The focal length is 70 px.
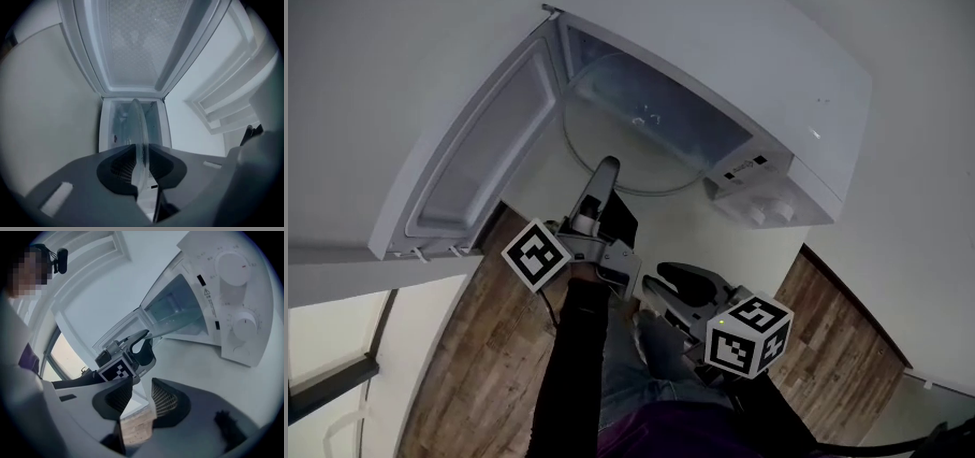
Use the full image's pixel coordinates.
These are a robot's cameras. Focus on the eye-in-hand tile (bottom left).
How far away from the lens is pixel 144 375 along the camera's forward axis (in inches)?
11.41

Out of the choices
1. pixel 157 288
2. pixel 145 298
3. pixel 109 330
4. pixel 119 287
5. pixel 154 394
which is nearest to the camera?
pixel 154 394

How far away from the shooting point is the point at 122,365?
11.5 centimetres

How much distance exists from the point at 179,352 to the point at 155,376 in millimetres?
137

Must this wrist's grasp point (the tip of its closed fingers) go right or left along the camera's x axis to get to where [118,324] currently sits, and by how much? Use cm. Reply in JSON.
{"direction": "left", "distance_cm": 12.2}

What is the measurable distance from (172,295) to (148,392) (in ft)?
1.88

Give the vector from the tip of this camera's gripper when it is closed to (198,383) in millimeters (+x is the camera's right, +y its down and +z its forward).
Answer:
(145, 43, 16)

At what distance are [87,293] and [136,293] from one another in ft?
1.61

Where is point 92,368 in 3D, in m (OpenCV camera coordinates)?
(-0.497, 0.244, 0.555)

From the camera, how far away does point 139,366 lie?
150mm

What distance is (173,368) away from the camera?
0.22m

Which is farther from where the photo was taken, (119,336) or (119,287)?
(119,287)

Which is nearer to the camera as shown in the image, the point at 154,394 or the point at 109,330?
the point at 154,394

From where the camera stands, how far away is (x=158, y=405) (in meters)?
0.09

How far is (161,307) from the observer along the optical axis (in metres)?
0.39

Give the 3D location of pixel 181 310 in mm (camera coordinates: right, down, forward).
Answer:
(288, -254, 427)

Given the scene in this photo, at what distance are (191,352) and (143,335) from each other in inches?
7.15

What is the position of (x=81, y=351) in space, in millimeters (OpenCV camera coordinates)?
(-584, 72, 503)

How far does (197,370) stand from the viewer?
0.15 m

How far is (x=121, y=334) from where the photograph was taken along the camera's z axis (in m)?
0.36

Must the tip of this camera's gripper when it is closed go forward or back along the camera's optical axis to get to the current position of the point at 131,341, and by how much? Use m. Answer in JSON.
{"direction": "forward", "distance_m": 0.078}

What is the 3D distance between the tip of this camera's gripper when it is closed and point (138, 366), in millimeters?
42

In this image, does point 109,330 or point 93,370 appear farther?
point 93,370

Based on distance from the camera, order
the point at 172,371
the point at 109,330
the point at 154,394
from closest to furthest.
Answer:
the point at 154,394 → the point at 172,371 → the point at 109,330

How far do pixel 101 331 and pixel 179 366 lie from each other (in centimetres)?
63.8

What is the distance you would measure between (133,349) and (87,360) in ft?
1.68

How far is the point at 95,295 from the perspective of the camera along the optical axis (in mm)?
474
